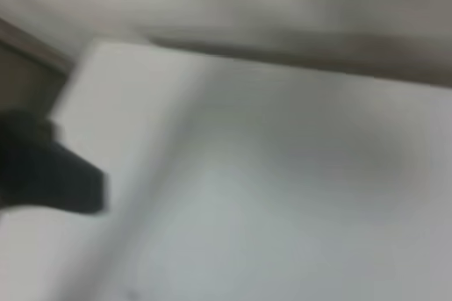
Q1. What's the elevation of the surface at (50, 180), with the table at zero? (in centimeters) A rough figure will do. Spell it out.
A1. fifteen centimetres

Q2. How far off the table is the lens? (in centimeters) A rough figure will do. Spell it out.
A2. twenty-three centimetres

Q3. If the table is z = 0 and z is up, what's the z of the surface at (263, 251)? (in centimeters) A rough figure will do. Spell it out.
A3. zero centimetres

